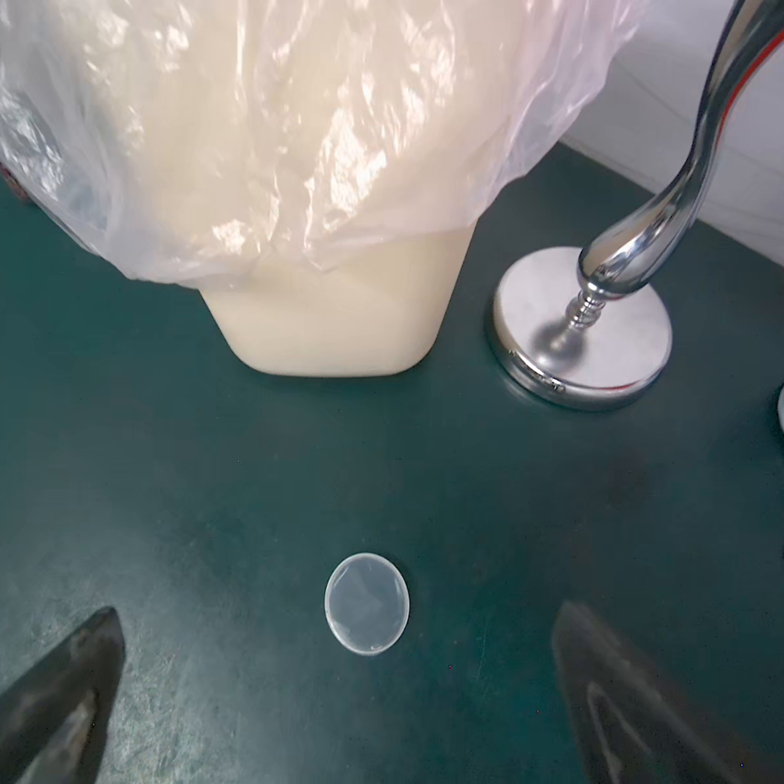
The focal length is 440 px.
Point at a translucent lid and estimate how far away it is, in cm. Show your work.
Position in the image: (366, 592)
Edge pixels: (335, 635), (398, 572)
Size in the image = sqrt((398 - 335)**2 + (635 - 572)**2) = 89 px
True size ~ 5.7 cm
Distance from the camera = focal length * true size / size in the image = 440 * 5.7 / 89 = 28.2 cm
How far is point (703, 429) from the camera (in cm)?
35.2
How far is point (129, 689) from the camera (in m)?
0.276
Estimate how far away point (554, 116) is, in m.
0.164
